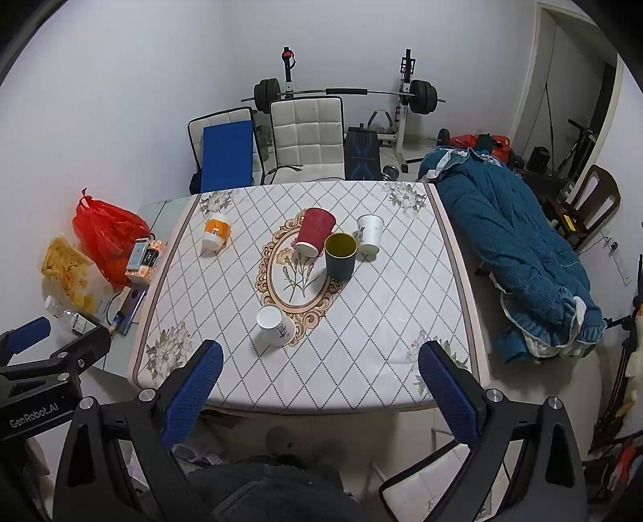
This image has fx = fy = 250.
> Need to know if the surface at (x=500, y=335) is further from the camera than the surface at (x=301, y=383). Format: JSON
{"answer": true}
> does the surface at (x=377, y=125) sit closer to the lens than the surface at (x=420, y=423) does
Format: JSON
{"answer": false}
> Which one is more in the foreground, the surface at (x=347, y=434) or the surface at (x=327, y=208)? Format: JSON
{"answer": "surface at (x=327, y=208)"}
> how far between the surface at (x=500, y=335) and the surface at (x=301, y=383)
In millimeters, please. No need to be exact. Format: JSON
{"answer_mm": 1143}
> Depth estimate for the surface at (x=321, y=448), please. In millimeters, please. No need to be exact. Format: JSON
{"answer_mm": 940}
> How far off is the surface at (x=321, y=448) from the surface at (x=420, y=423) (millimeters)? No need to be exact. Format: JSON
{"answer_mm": 490}
